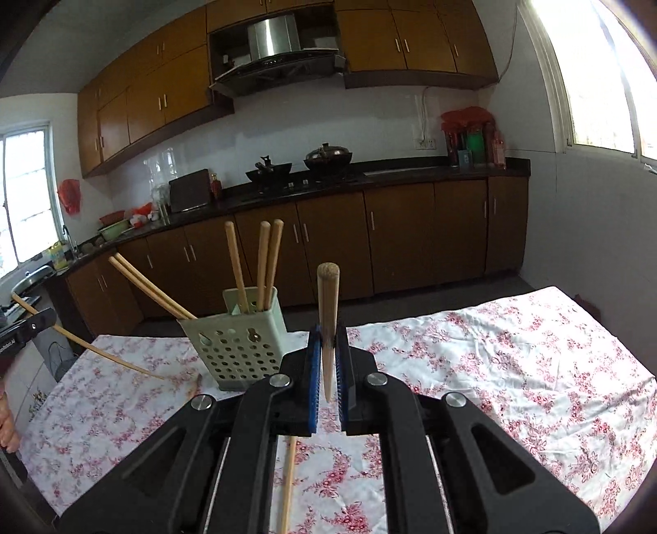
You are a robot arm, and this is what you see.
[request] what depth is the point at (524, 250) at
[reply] 1.43 m
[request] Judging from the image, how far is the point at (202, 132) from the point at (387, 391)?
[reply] 2.25 m
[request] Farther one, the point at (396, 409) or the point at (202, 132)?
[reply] the point at (202, 132)
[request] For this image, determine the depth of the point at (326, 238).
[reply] 1.45 m
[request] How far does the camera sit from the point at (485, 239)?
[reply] 1.41 m
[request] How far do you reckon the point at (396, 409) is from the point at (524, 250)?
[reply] 1.97 m
